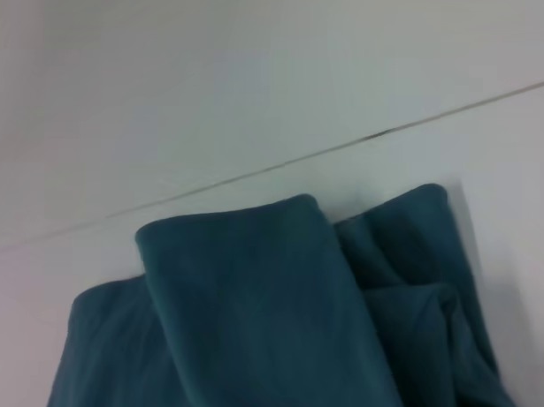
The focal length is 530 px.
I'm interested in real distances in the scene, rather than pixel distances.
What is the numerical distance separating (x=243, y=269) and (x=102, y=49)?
0.41 m

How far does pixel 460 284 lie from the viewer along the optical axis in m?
0.25

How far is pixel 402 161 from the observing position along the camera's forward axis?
0.30 m

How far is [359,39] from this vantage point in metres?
0.37

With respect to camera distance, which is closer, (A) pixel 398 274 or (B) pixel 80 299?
(A) pixel 398 274

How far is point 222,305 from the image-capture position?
0.26 meters

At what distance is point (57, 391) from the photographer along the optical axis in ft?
1.02

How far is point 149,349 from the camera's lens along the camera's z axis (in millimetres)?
276

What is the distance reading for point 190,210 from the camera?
38.1 cm

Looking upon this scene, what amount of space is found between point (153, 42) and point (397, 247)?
358mm

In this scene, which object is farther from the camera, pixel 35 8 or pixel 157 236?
pixel 35 8

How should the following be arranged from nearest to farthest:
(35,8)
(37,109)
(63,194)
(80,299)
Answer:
(80,299)
(63,194)
(37,109)
(35,8)

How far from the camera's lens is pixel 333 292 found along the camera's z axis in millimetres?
238

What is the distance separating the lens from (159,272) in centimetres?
26.9

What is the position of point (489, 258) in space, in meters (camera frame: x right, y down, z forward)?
(0.102, 0.026, 0.252)

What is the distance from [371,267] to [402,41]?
6.77 inches

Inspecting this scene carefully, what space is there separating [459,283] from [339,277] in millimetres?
57

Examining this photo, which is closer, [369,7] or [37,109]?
[369,7]

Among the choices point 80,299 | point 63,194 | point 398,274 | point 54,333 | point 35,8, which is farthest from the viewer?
point 35,8

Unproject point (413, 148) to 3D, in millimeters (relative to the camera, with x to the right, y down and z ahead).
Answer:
(80, -31, 304)

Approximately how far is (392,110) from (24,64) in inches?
20.85

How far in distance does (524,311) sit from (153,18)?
45.4 centimetres

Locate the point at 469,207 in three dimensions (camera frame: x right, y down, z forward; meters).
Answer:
(0.099, 0.002, 0.269)
